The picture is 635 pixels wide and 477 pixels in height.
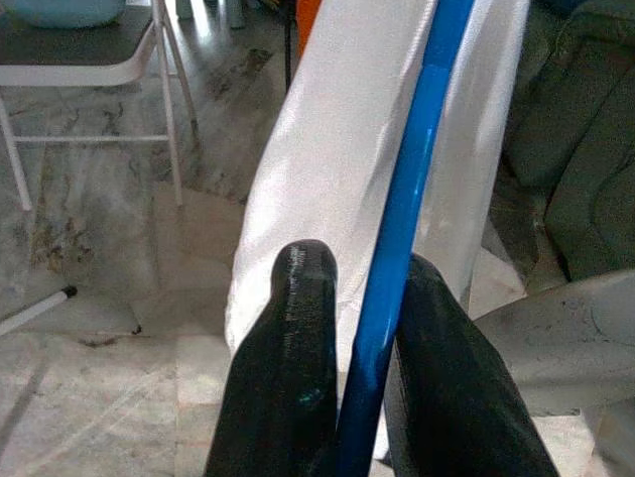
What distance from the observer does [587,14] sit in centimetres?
93.3

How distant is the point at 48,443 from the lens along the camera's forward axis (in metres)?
0.781

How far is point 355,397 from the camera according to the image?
0.071 metres

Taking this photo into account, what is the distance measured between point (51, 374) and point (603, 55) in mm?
1372

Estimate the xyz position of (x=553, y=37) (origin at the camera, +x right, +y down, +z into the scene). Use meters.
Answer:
(0.591, -0.501, 1.015)

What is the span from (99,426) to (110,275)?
0.347 metres

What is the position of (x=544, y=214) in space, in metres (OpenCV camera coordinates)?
(0.654, -0.069, 1.171)

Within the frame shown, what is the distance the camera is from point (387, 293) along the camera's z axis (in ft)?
0.241

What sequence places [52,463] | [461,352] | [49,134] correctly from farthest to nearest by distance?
[49,134], [52,463], [461,352]

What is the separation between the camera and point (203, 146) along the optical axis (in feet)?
4.458

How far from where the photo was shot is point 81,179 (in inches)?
47.09

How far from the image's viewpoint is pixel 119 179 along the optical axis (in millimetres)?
1206

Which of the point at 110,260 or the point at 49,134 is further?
the point at 49,134

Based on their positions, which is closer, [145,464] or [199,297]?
[145,464]

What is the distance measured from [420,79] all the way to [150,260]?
1.048 m

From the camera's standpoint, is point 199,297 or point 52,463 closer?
point 52,463

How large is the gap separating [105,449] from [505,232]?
3.625 feet

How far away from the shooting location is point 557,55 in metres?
1.014

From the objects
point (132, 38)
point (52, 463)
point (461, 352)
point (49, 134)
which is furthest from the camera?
point (49, 134)

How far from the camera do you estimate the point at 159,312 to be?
3.110 ft

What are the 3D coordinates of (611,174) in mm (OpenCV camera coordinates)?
(657, -142, 907)

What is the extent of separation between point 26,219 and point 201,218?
45.1 cm
